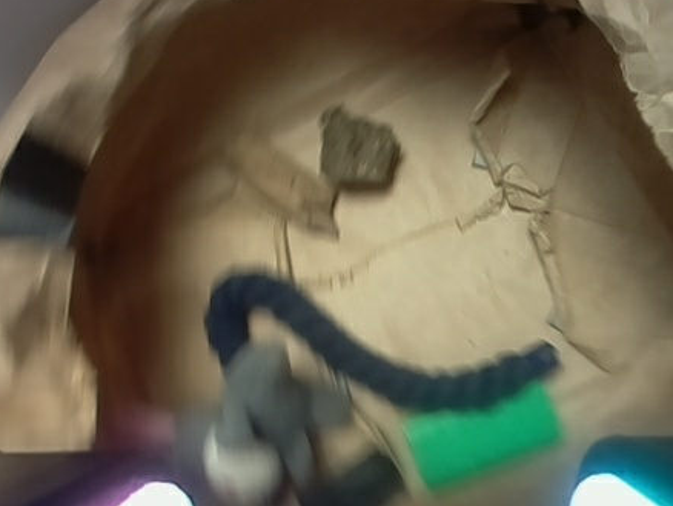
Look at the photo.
### How far into the scene is the green block located at x=483, y=439, counting from the camera? Say it as you would aloud.
twenty centimetres

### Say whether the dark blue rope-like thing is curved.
Yes, it's curved.

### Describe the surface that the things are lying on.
They are lying on creased brown paper.

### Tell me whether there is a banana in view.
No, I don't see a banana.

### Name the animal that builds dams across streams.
The beaver

